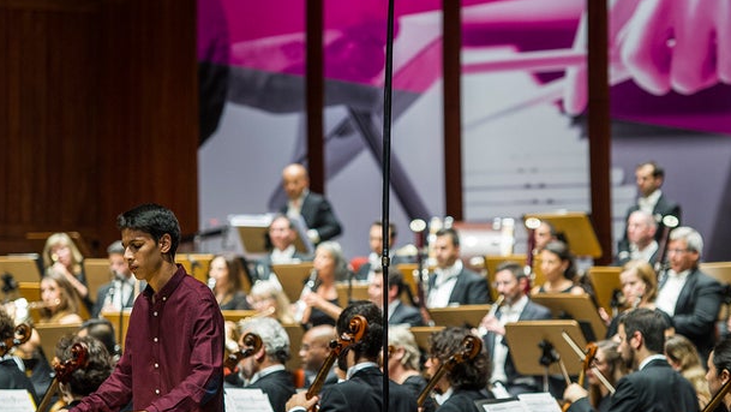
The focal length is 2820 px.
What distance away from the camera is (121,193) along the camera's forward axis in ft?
78.4

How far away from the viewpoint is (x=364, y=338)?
1005 centimetres

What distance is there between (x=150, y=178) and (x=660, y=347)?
506 inches

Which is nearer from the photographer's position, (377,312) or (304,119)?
(377,312)

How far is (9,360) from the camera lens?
41.9 ft

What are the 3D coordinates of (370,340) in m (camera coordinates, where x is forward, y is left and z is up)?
(10.10, -0.02, -0.48)

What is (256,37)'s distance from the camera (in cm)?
2399

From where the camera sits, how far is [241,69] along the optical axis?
78.9ft

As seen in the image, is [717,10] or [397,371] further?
[717,10]

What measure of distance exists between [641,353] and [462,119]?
36.9 ft

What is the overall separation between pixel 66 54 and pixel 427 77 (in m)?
3.23

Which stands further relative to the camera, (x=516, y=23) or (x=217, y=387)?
(x=516, y=23)

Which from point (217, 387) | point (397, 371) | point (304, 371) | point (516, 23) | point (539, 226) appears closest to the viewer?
point (217, 387)

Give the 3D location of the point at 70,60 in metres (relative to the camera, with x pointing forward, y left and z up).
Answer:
(23.94, 2.50, 1.23)

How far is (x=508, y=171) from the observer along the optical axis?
22395 millimetres

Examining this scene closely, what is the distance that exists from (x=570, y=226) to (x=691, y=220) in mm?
2782

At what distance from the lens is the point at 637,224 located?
56.9 feet

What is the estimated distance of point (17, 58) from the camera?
23.4 metres

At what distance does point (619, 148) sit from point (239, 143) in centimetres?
392

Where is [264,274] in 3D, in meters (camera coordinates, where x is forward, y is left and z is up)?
(18.56, 0.66, -0.45)

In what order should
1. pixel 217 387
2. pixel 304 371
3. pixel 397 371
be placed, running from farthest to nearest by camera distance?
1. pixel 304 371
2. pixel 397 371
3. pixel 217 387

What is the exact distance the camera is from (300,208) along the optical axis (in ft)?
65.8

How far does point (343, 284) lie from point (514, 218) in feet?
17.1
